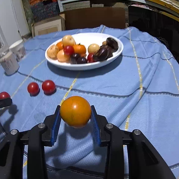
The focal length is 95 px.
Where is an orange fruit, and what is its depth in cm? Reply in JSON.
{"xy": [75, 112], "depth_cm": 9.8}
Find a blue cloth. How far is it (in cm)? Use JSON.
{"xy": [144, 102], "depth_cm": 14.9}
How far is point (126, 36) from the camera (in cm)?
35.9
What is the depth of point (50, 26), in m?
1.205
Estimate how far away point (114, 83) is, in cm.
19.9
